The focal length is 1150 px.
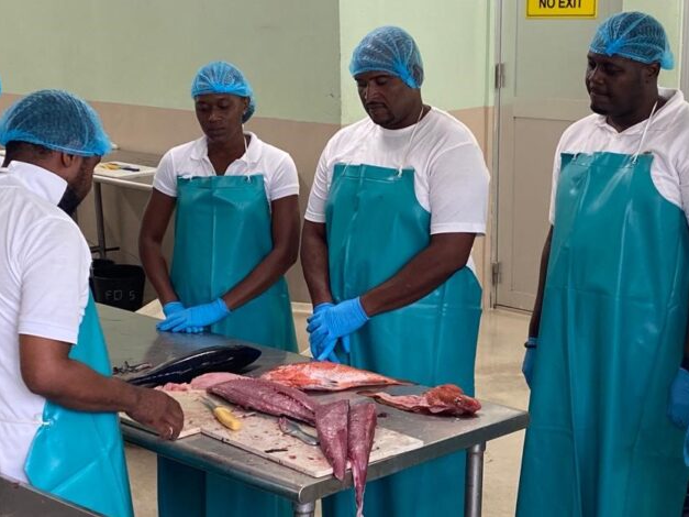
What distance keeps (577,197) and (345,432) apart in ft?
3.64

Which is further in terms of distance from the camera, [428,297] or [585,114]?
[585,114]

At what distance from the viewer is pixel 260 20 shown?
6156 millimetres

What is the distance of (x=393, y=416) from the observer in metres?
2.93

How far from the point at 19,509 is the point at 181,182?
183 centimetres

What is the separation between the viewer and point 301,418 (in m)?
2.83

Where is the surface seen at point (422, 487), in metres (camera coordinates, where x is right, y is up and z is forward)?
(0.23, -0.69, 3.45)

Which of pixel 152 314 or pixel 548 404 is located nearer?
pixel 548 404

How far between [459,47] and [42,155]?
4.35 m

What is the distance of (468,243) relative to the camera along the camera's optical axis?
3414 mm

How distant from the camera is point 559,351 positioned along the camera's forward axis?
11.1 ft

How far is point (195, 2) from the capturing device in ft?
21.2

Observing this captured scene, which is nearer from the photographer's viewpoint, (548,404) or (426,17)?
(548,404)

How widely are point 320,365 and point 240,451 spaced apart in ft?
2.00

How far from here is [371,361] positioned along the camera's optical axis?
3.56 metres

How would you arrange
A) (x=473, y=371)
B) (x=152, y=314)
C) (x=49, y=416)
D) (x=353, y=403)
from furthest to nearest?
(x=152, y=314)
(x=473, y=371)
(x=353, y=403)
(x=49, y=416)

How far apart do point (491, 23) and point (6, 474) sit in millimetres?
4784

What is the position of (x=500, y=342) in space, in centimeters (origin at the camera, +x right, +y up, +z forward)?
(89, -48, 659)

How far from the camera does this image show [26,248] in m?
2.31

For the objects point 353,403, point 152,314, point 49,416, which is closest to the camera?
point 49,416

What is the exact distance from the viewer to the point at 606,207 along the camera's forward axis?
3.24 metres

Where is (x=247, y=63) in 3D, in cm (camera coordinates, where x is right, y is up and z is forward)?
(-53, 107, 626)

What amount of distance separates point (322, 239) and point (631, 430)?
115cm
